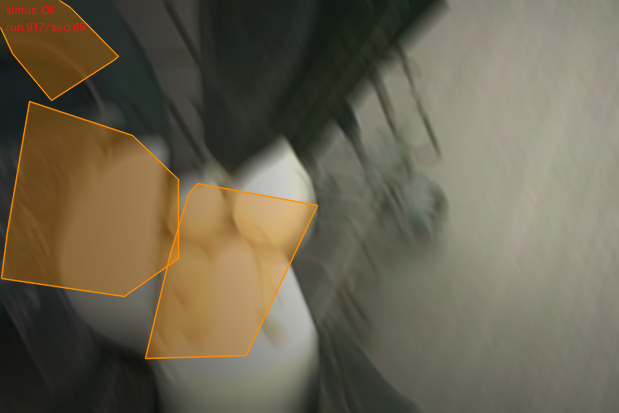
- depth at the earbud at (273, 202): 149 mm.
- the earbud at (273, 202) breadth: 16 mm.
